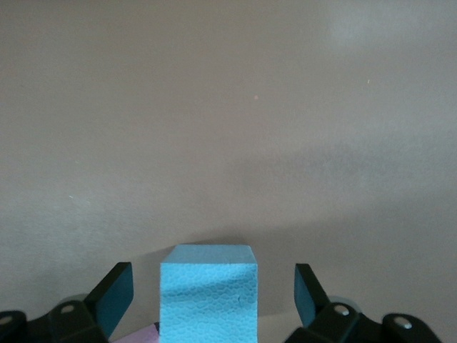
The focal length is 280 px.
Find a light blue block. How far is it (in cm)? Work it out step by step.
Position in the image: (208, 291)
Opposite edges: (160, 293), (257, 294)
Size in the image = sqrt((257 - 160)**2 + (294 - 293)**2) = 97 px
Real size ~ 5.8 cm
Distance = focal length * real size / size in the image = 280 * 5.8 / 97 = 16.7 cm
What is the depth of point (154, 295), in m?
0.224
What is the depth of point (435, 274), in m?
0.231
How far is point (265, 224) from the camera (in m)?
0.230
